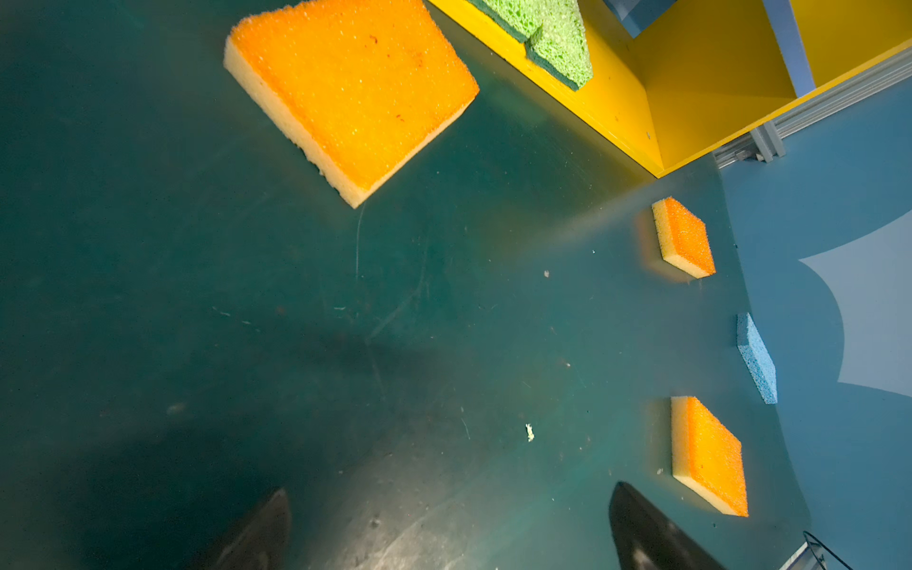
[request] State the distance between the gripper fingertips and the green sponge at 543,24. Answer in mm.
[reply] The Euclidean distance from the gripper fingertips to the green sponge at 543,24 is 296mm.
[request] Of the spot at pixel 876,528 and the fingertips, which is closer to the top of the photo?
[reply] The fingertips are nearer the top of the photo than the spot at pixel 876,528.
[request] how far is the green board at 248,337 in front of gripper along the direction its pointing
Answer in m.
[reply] The fingertips would draw even with the green board at 248,337 after a forward move of 0.037m.
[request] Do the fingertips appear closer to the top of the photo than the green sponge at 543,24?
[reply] Nope.
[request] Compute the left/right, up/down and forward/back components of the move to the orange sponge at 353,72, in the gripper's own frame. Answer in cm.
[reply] In gripper coordinates, the offset from the fingertips to the orange sponge at 353,72 is 4.0cm to the left, 11.3cm up and 10.6cm forward.
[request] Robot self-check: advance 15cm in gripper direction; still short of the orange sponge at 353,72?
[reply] nope
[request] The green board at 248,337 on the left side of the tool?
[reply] yep
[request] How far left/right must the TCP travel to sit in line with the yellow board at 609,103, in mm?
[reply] The TCP must translate sideways to align with the yellow board at 609,103, by 174mm to the right.
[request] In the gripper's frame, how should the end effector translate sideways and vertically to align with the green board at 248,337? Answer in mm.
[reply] To line the gripper up with the green board at 248,337 in its own frame, it should move 69mm to the left and 30mm up.
